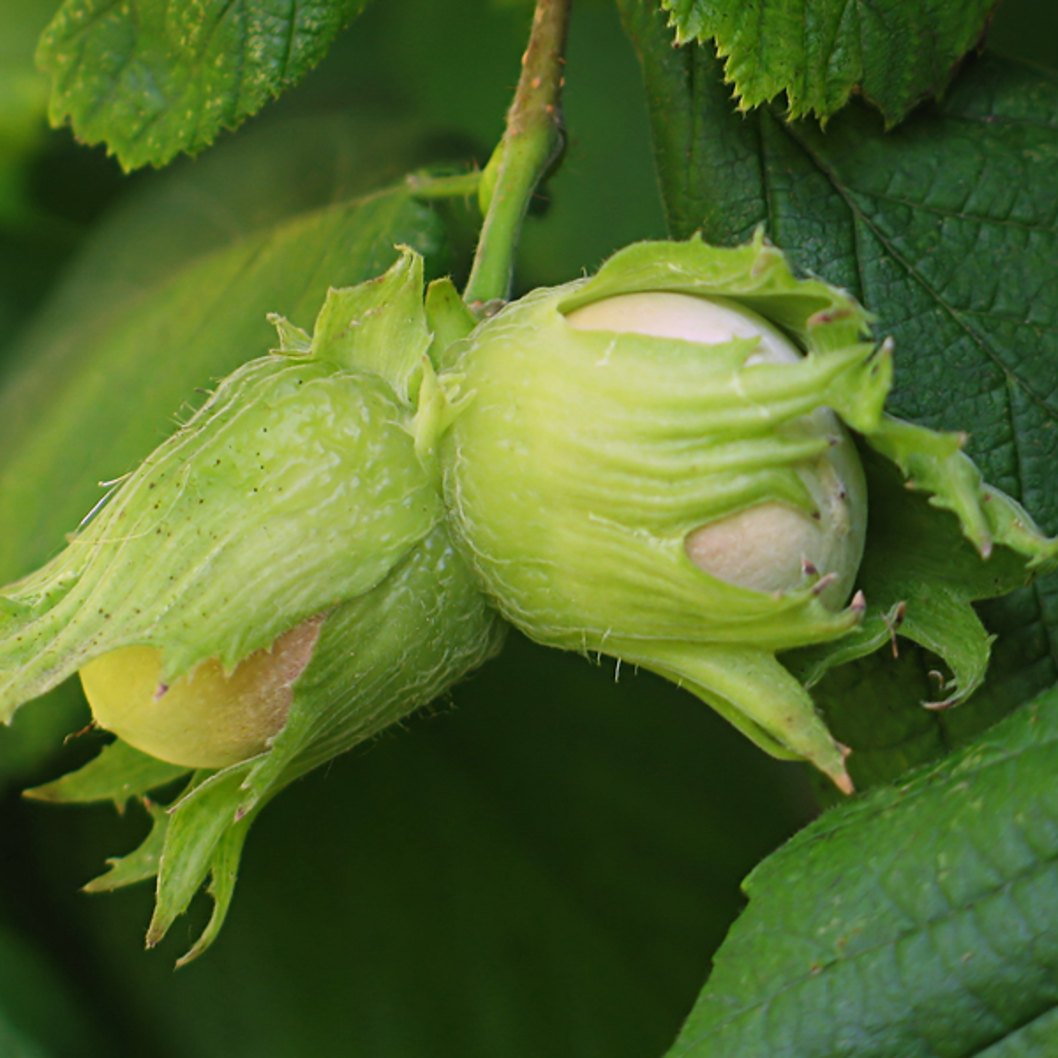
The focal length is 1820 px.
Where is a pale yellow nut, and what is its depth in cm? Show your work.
Location: (771, 522)
Edges: (662, 293), (841, 603)
Apparent size = √((841 − 662)² + (603 − 293)²) = 358 px
Real size ≈ 1.6 cm
Depth = focal length × real size / apparent size = 1820 × 1.6 / 358 = 8.1 cm
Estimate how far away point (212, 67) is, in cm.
10.7
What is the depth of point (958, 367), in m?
0.099
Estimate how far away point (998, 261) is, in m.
0.101
